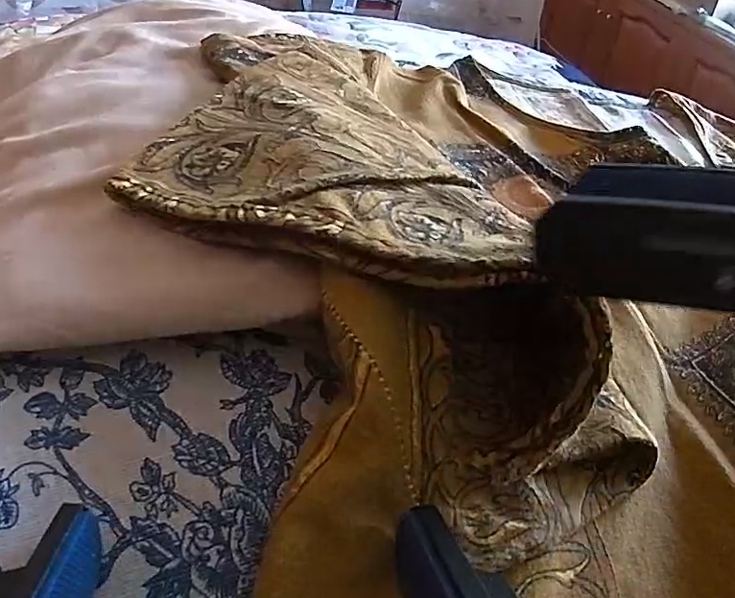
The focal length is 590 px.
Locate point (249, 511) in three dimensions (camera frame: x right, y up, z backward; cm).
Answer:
(-2.5, -4.6, -12.0)

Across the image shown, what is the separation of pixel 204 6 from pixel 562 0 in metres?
2.165

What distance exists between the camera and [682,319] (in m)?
0.196

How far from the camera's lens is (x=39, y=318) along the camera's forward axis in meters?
0.134

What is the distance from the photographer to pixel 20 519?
105 mm

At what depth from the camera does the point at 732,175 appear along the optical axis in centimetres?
9.1

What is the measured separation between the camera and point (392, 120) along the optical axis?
216 millimetres

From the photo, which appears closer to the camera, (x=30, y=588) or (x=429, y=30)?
(x=30, y=588)

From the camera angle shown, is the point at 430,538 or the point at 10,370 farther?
the point at 10,370

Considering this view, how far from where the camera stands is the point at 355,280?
144 millimetres

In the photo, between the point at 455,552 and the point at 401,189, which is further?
the point at 401,189

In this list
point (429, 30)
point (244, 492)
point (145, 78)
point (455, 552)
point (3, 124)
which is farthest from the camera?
point (429, 30)

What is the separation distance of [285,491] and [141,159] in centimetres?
11.0

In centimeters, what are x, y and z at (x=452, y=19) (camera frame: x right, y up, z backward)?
(35.4, 104.1, -202.8)

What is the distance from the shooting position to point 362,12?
173.5 centimetres

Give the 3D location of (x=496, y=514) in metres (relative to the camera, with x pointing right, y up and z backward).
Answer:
(0.031, -0.047, -0.126)

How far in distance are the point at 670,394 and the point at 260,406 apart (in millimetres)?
129

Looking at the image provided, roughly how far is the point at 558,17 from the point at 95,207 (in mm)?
2331

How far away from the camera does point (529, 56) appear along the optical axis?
1404mm

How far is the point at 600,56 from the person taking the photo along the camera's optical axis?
1888mm

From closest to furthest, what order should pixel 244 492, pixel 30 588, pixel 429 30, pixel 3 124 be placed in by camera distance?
pixel 30 588, pixel 244 492, pixel 3 124, pixel 429 30

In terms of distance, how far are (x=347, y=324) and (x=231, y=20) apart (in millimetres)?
222
